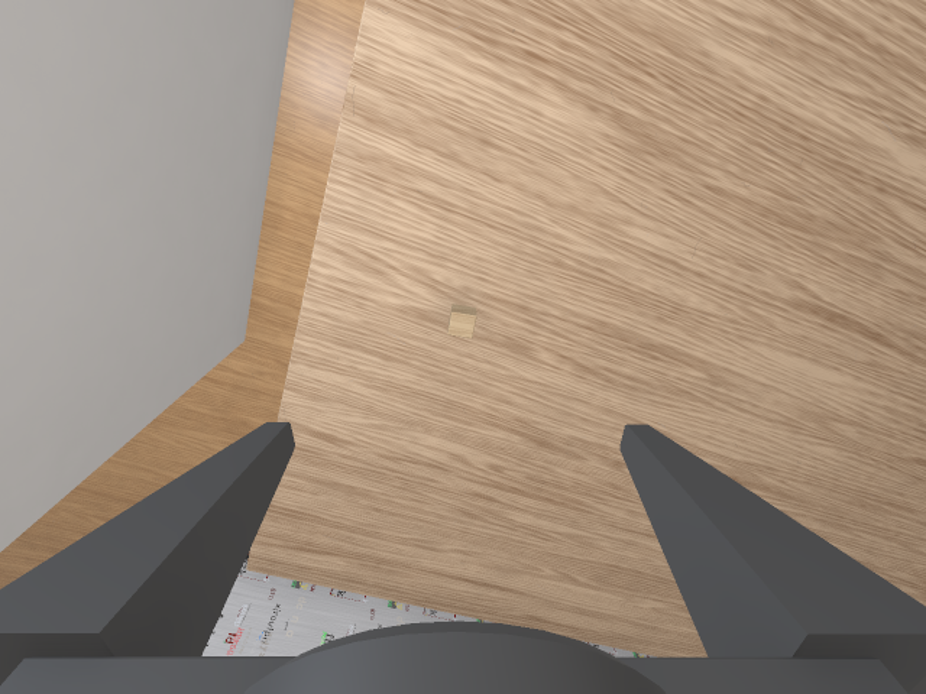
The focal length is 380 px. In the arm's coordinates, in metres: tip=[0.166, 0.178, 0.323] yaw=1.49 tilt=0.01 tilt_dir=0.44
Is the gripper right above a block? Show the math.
Block: at (462, 321)
Where the gripper would land: (458, 236)
Gap right in the image ≈ 0.005 m
Gap up in the image ≈ -0.086 m
Image right, in the arm's axes = (cos(yaw), sin(yaw)) = (cos(1.49), sin(1.49)) = (0.081, 0.997)
Image up, in the arm's axes = (-sin(yaw), cos(yaw)) = (-0.997, 0.081)
Move = gap right * image right + gap up * image up = 0.005 * (0.081, 0.997) + (-0.086) * (-0.997, 0.081) = (0.086, -0.002) m
Target = tip + move = (0.166, 0.178) + (0.086, -0.002) = (0.252, 0.176) m
Length of the move = sqrt(0.086^2 + (-0.002)^2) = 0.086 m
Lined up (within 0.02 m)? 0.086 >= 0.02, so no
